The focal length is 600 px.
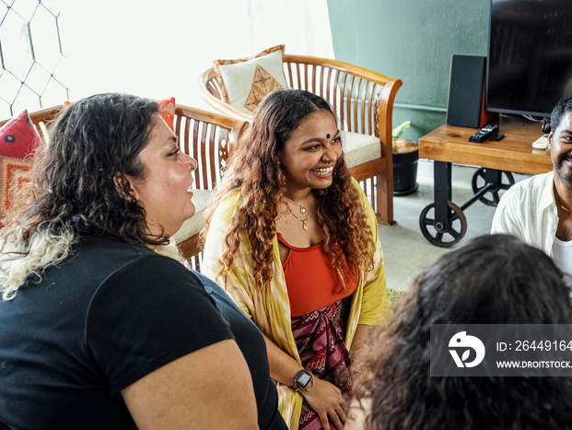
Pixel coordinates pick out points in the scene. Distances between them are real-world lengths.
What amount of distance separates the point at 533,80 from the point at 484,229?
80cm

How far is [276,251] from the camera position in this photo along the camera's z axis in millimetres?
1534

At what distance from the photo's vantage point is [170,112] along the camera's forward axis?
260 centimetres

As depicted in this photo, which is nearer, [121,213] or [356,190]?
[121,213]

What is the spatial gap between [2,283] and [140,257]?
0.23 meters

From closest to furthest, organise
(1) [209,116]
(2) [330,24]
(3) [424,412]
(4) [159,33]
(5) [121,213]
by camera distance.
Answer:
(3) [424,412] < (5) [121,213] < (1) [209,116] < (4) [159,33] < (2) [330,24]

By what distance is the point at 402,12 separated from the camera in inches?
152

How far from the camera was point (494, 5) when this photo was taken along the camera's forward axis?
2.88 metres

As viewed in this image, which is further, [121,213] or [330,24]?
[330,24]

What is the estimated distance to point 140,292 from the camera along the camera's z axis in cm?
84

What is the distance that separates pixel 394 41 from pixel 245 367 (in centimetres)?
346

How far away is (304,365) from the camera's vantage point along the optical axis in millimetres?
1571

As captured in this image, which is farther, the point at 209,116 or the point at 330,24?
the point at 330,24

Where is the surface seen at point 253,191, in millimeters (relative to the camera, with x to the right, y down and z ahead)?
(-85, -62, 1571)

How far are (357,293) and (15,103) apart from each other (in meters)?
2.04

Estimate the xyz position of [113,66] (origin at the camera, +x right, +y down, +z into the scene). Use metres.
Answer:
(-0.90, -0.77, 3.10)

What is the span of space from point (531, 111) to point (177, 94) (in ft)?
6.25

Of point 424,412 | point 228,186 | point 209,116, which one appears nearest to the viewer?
point 424,412

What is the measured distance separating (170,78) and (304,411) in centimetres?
236

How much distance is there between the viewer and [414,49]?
391 centimetres

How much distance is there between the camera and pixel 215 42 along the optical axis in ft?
11.7

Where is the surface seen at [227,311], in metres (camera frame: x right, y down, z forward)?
(-0.11, 0.18, 1.13)

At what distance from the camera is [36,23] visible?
111 inches
